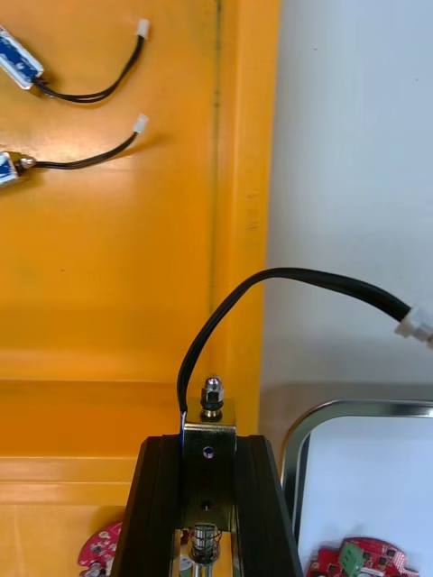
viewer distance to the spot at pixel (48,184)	20.7 cm
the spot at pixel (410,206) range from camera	21.8 cm
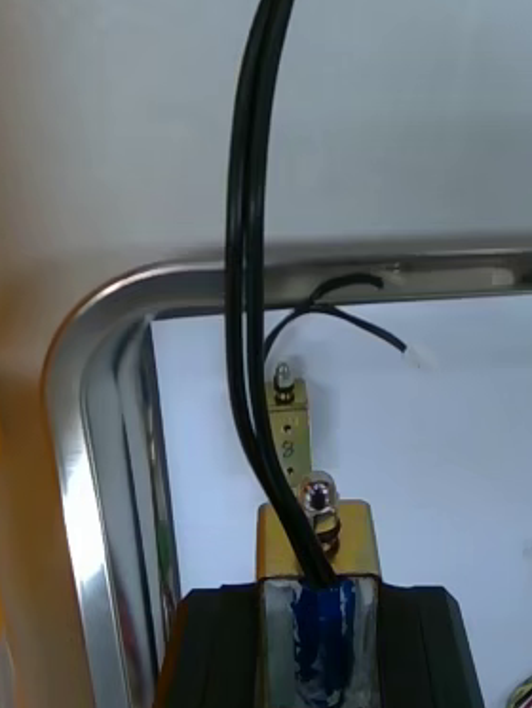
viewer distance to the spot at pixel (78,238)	21.0 cm
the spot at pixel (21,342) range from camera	22.4 cm
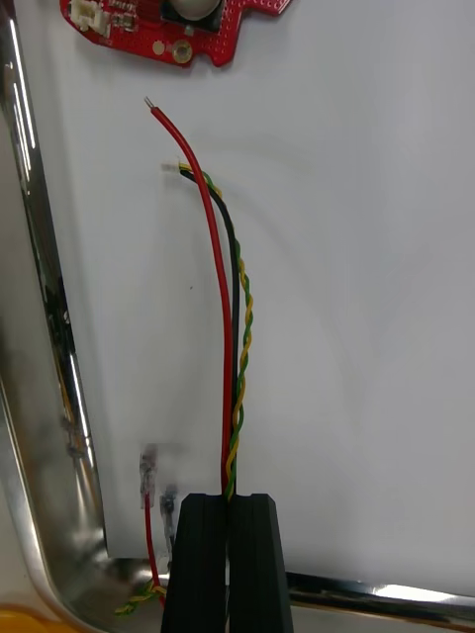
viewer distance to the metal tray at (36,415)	14.8 cm
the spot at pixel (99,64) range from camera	12.3 cm
